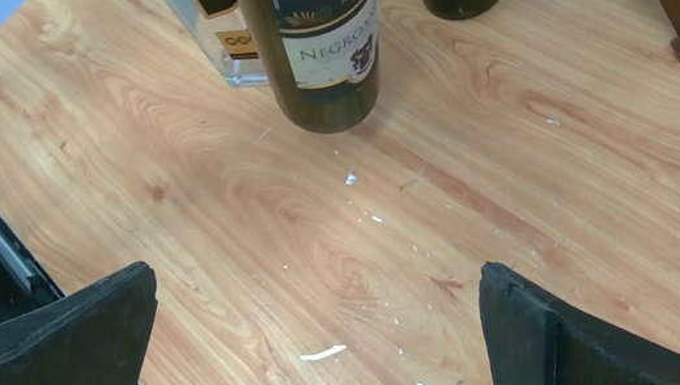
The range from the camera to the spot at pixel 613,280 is 14.5 in.
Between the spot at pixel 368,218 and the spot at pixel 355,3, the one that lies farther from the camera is the spot at pixel 368,218.
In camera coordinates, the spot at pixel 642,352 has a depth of 3.4 in.
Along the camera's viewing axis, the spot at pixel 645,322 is 13.9 in out.
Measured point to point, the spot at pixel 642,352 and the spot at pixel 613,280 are 12.3 in apart.
